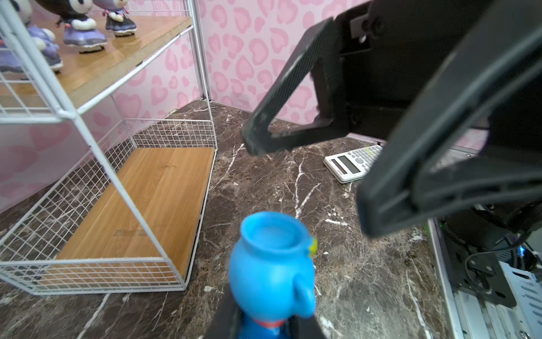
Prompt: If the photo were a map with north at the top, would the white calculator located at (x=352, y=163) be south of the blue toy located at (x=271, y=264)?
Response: no

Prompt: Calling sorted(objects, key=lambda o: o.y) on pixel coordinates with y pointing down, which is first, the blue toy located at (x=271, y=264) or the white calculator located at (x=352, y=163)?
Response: the white calculator

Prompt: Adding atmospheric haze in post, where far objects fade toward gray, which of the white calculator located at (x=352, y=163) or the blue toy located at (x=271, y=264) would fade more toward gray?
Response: the white calculator

